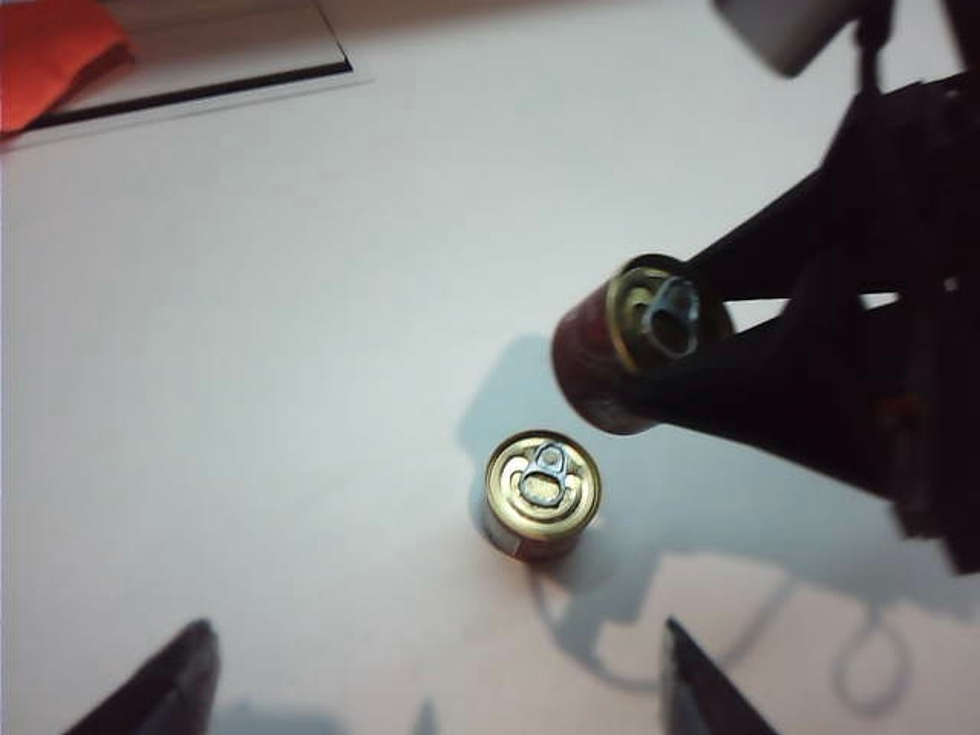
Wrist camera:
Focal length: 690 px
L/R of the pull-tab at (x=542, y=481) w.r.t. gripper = right
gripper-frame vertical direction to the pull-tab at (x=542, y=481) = down
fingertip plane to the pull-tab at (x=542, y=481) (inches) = 7.3
